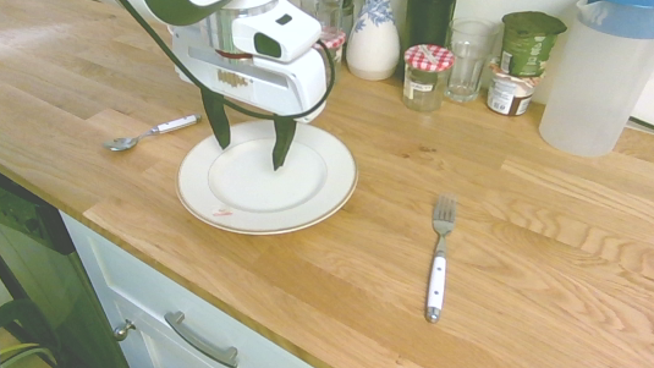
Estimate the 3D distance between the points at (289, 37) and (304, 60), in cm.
3.1
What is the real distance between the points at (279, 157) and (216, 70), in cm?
12.6
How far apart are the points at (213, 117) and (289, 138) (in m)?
0.108
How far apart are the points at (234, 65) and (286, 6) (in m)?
0.088
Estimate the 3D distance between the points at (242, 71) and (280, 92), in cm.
5.1
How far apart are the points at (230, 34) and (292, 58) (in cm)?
6.8
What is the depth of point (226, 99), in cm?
61.0
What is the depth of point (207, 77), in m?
0.567
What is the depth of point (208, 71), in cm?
56.0
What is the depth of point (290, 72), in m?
0.485
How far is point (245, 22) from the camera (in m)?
0.466
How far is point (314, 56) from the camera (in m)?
0.497
